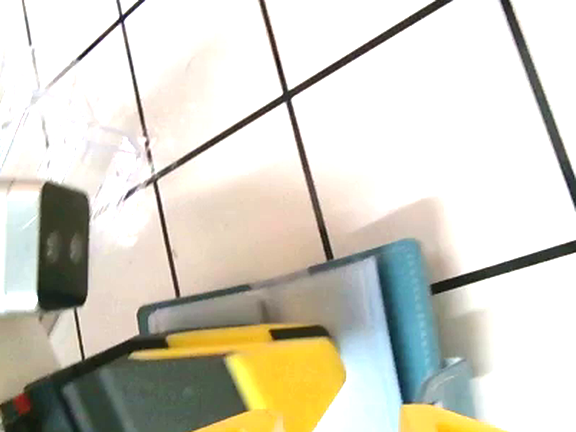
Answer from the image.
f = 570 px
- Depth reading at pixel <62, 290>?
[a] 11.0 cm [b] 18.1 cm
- [b] 18.1 cm
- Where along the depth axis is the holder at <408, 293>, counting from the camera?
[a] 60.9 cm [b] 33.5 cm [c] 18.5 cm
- [c] 18.5 cm
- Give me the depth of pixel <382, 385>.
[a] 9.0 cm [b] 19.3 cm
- [b] 19.3 cm
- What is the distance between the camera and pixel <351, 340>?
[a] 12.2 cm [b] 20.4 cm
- [b] 20.4 cm
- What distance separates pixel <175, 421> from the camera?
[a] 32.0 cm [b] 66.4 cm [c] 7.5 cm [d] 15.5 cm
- [d] 15.5 cm
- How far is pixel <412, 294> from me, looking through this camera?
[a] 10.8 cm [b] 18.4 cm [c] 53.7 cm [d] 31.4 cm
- [b] 18.4 cm
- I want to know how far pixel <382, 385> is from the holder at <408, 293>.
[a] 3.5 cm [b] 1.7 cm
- [a] 3.5 cm
